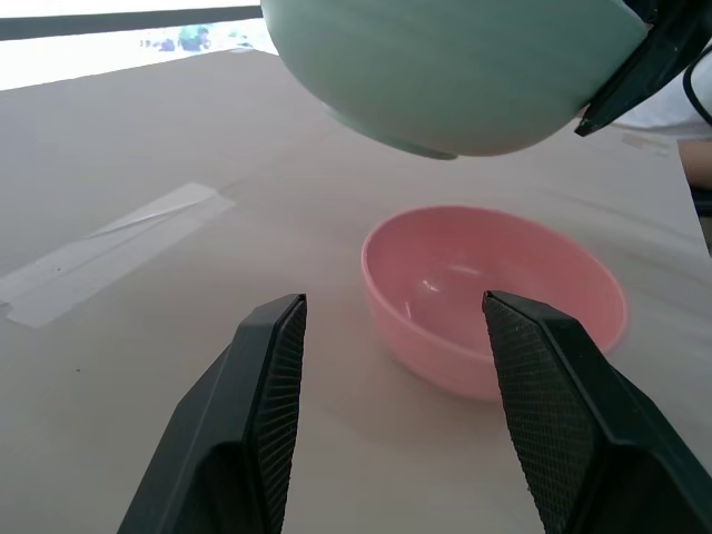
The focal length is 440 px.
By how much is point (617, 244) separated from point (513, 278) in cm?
14.4

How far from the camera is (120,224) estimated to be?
32.3cm

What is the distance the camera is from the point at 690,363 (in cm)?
25.1

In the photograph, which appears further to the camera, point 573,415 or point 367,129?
point 367,129

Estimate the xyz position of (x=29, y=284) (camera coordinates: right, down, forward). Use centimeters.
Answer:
(-19.9, 1.0, 26.4)

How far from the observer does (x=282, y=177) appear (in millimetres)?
404

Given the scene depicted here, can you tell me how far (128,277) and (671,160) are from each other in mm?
616

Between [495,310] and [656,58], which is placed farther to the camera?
[656,58]

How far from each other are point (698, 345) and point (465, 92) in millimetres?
243

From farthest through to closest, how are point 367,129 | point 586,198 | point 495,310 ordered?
point 586,198
point 367,129
point 495,310

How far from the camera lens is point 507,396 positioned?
8.8 cm

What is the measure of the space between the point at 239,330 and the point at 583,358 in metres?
0.057

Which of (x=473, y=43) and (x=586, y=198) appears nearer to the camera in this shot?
(x=473, y=43)

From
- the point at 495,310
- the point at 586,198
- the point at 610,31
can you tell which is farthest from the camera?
the point at 586,198

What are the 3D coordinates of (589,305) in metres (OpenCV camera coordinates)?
(0.128, 0.020, 0.238)

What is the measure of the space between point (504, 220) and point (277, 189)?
0.654 feet

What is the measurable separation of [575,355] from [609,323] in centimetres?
17.4

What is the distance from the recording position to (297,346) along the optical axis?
8.8cm

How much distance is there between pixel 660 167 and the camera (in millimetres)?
515

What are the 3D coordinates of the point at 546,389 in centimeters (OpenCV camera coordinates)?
(3.1, 2.0, 7.0)

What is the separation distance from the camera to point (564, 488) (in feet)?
0.214

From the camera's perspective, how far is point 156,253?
298 mm

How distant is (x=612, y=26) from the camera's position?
12.0cm
